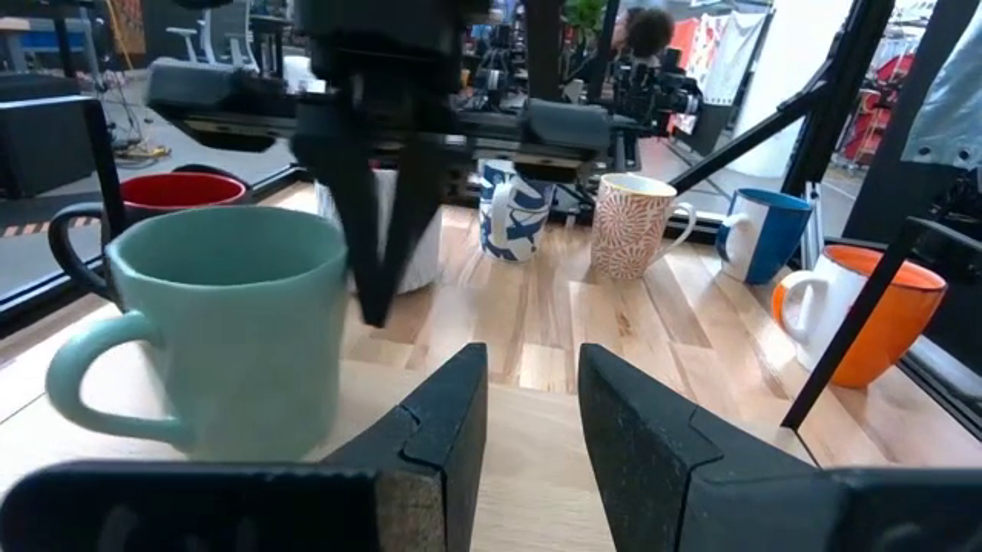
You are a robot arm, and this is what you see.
forward fingertip travel left to the teal green mug at pixel (x=264, y=262) - 4 inches
sideways move to the teal green mug at pixel (x=264, y=262) - 4 inches to the left
